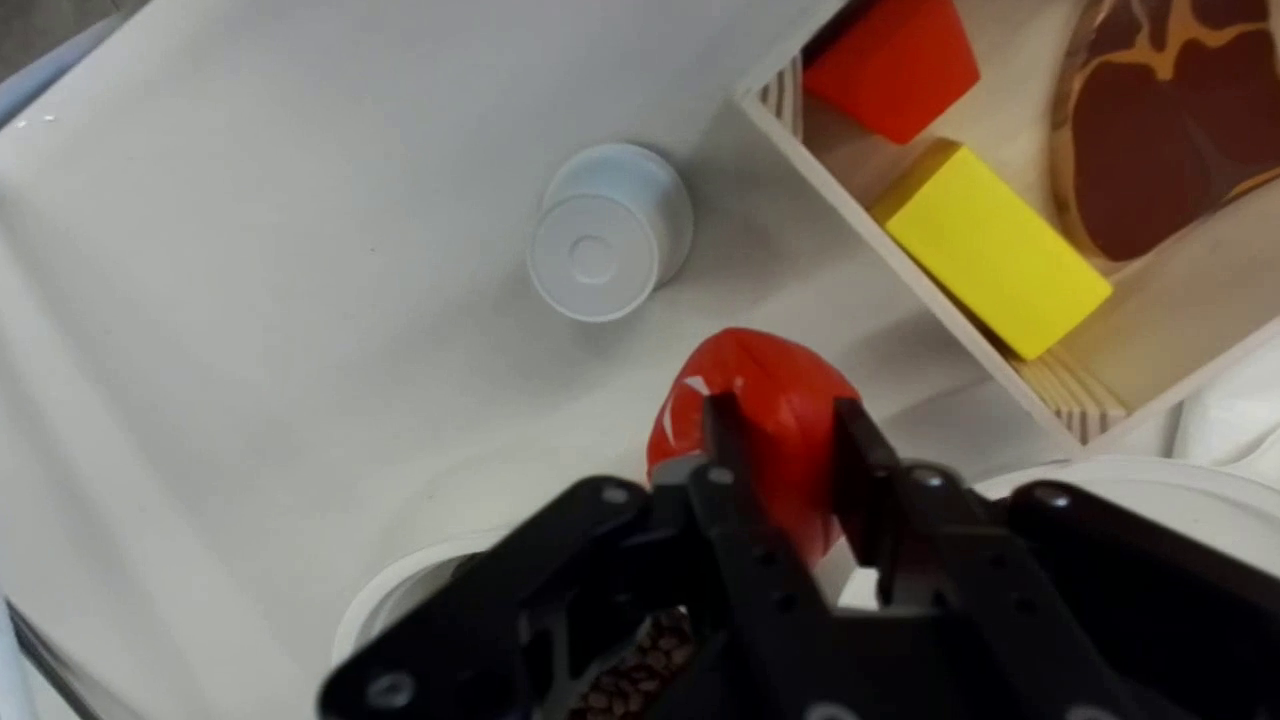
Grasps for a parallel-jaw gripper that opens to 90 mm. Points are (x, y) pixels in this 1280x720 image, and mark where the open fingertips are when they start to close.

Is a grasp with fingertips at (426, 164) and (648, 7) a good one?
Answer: No

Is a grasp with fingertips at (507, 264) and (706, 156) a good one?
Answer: Yes

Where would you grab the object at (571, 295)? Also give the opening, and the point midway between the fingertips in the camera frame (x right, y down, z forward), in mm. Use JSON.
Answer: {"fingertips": [[545, 158], [690, 295]], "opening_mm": 61, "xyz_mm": [-8, -41, 226]}

